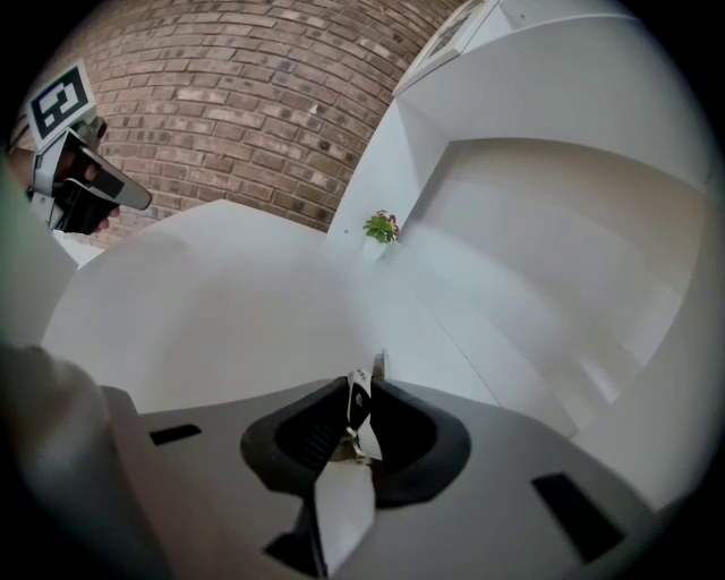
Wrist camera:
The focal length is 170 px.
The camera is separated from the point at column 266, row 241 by 0.30 m.
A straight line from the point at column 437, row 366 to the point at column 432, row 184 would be 0.71 m long.
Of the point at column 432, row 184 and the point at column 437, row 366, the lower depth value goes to the point at column 437, row 366.
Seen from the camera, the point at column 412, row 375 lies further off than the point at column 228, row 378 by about 0.09 m.
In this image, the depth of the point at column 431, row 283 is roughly 0.41 m.
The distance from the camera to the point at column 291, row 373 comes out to 0.13 m.
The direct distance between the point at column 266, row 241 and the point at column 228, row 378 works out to 0.28 m.
